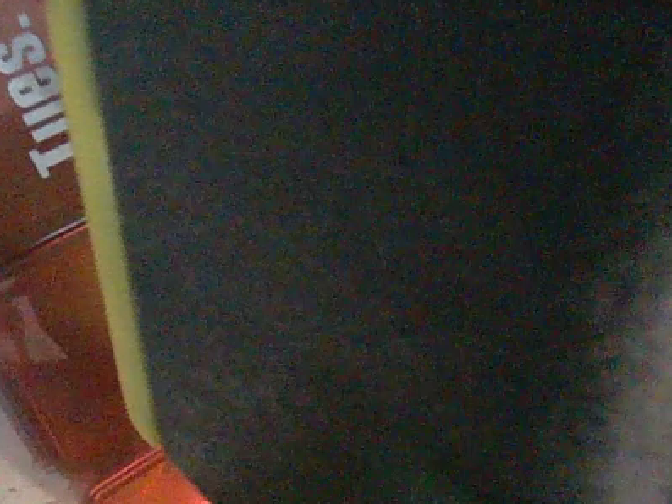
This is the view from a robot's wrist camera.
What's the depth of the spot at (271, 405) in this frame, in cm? 4.0
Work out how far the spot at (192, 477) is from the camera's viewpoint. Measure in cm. 5.0
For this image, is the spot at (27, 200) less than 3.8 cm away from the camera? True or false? false
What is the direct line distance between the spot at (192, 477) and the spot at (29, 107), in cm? 4.4
